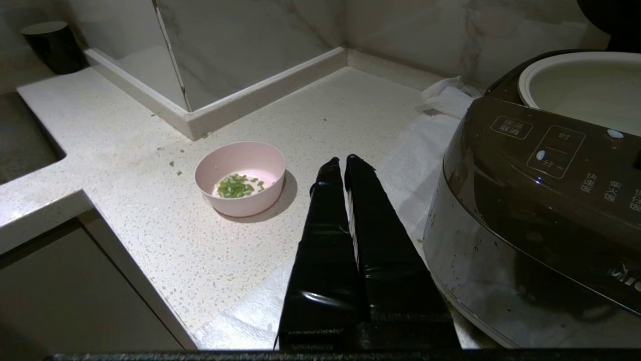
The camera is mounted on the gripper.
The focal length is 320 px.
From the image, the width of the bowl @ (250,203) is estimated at 4.6in.
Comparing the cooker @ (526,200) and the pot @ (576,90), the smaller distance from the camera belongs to the cooker.
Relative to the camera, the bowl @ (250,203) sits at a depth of 15.4in.
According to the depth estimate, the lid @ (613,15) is 13.6in from the camera.
